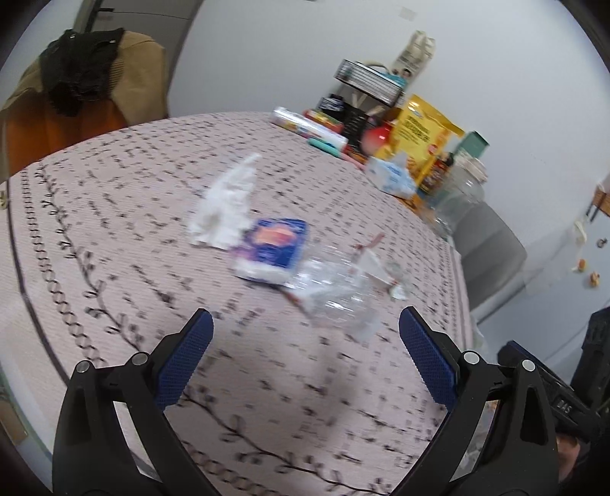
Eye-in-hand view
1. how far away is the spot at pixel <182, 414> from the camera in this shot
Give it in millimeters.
about 104 millimeters
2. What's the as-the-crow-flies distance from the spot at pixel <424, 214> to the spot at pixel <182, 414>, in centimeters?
about 62.8 centimeters
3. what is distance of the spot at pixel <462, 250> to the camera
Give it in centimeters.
about 80.3 centimeters
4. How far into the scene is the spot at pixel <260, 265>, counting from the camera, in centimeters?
about 19.2 centimeters
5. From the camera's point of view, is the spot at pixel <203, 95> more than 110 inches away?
no
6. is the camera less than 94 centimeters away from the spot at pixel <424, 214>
yes
